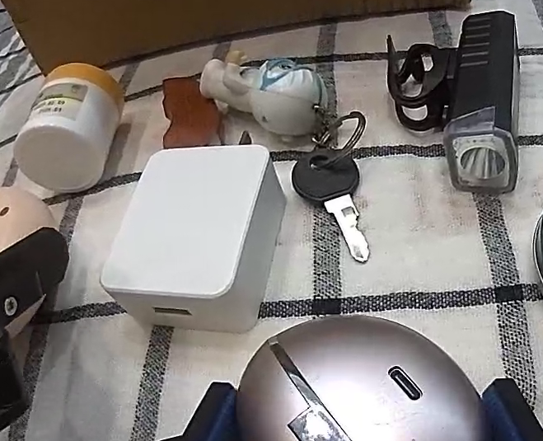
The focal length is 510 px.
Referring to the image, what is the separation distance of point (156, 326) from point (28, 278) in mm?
43

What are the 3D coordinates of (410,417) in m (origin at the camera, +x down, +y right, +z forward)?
(0.038, 0.026, 0.090)

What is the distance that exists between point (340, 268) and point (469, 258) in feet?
0.124

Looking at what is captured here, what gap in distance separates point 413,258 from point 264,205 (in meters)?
0.046

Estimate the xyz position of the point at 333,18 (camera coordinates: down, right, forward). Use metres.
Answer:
(-0.098, 0.027, 0.232)

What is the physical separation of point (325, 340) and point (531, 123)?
115 mm

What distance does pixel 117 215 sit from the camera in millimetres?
188

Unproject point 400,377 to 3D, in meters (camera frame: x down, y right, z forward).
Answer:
(0.031, 0.026, 0.096)

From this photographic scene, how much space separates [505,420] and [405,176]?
0.092 meters

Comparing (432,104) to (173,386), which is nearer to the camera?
(173,386)

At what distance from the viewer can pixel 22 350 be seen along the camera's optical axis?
0.163 metres

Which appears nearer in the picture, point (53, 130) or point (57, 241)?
point (57, 241)

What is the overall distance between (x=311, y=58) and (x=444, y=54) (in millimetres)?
67

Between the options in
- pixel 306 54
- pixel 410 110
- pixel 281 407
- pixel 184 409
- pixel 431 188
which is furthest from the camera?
pixel 306 54

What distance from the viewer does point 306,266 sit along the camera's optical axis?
0.152 meters

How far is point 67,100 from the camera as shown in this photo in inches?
7.19

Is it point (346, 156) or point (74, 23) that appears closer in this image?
point (346, 156)

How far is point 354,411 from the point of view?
92 mm

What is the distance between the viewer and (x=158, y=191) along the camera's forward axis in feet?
0.511

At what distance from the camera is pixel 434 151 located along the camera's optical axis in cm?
16.5

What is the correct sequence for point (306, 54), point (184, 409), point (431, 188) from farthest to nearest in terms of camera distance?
1. point (306, 54)
2. point (431, 188)
3. point (184, 409)

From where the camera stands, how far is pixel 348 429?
3.55 inches

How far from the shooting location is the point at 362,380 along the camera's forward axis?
97 millimetres
